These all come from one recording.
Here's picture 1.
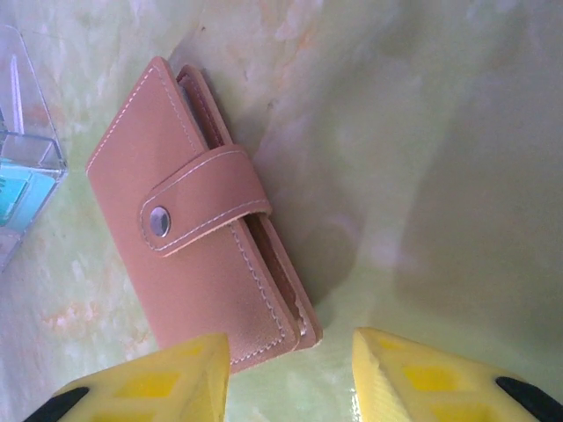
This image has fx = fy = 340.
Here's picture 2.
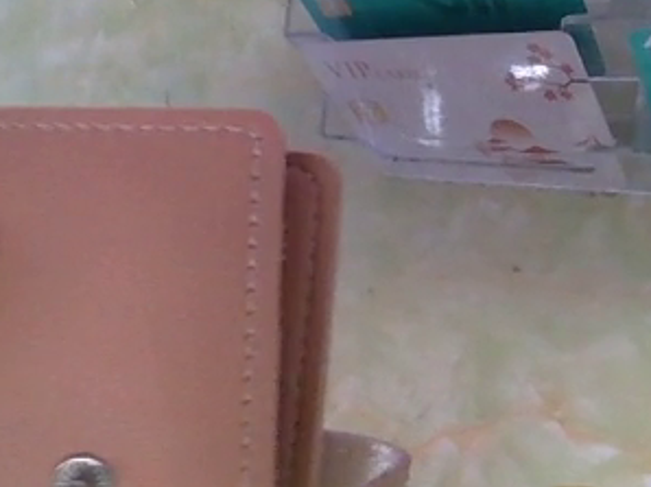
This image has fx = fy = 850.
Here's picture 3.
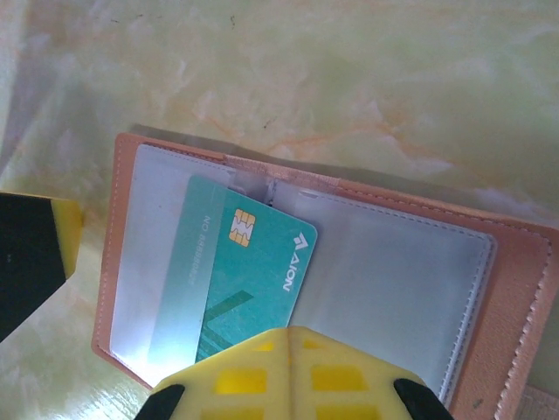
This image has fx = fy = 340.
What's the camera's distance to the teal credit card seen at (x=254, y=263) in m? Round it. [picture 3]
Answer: 0.12
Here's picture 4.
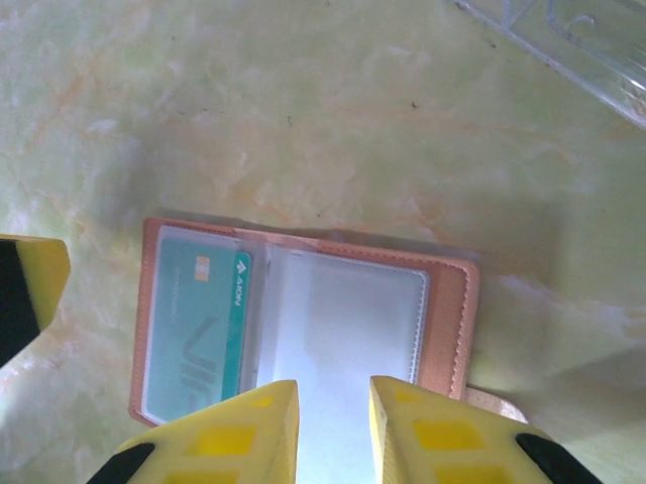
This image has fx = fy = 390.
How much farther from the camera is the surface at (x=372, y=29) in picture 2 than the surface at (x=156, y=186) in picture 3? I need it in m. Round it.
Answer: 0.10
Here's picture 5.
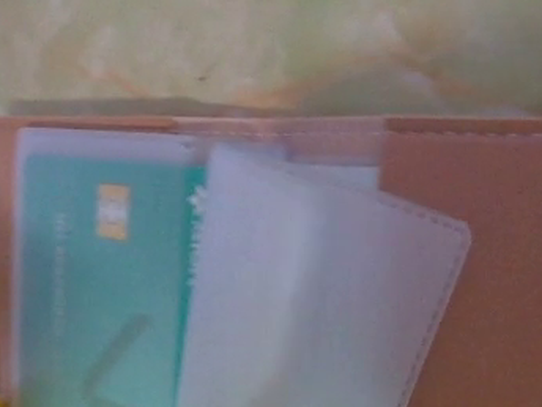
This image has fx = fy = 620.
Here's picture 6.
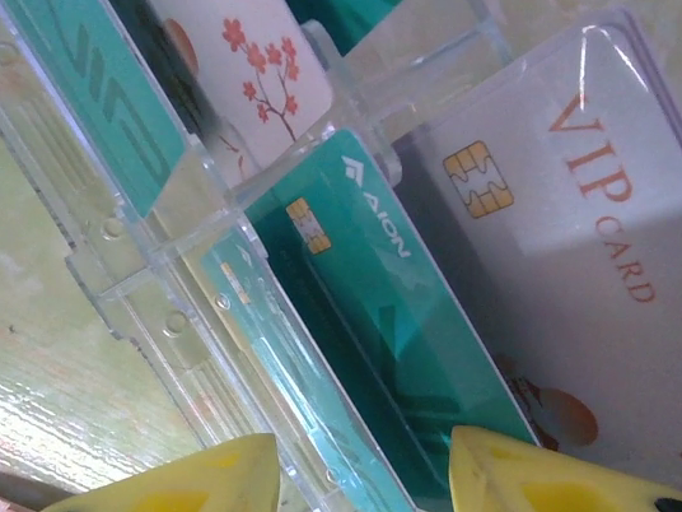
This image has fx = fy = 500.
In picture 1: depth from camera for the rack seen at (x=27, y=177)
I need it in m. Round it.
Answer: 0.20
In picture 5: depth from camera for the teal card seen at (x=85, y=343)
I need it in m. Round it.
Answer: 0.13
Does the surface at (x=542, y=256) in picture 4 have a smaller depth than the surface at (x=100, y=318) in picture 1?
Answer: Yes
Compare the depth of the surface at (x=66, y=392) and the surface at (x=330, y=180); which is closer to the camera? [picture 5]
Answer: surface at (x=330, y=180)
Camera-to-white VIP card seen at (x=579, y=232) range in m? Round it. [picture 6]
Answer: 0.07
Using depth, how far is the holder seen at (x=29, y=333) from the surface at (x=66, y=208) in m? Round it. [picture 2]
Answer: 0.02
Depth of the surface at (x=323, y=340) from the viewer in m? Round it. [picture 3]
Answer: 0.08
